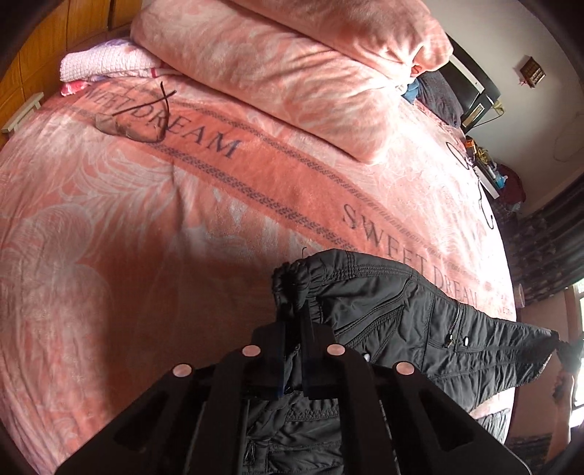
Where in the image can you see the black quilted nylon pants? (402,303)
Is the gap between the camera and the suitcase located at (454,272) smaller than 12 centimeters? no suitcase in view
